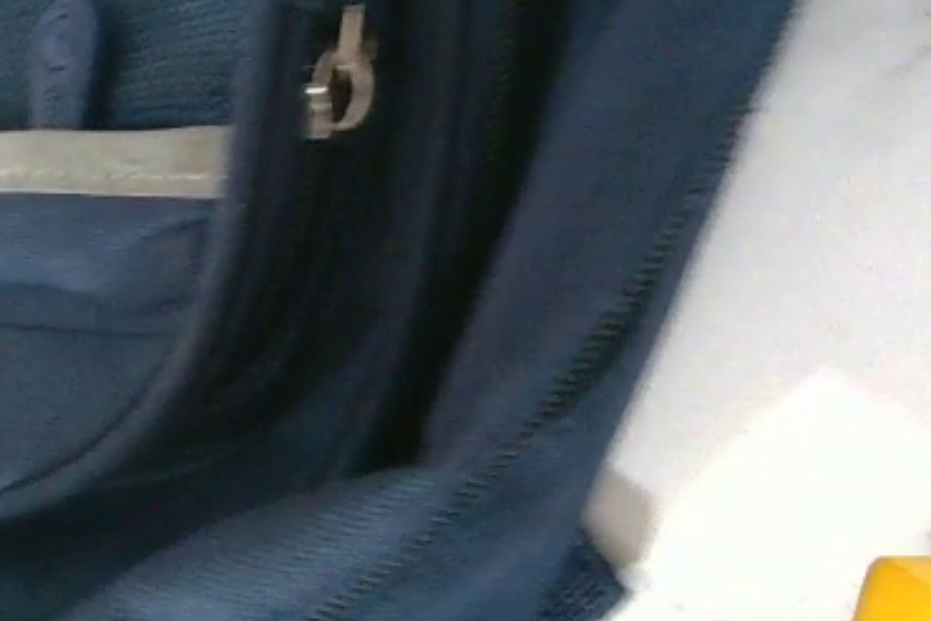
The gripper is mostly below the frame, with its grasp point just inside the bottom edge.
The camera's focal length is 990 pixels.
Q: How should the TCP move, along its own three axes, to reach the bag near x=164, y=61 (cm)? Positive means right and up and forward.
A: (-2.8, 3.6, 6.0)
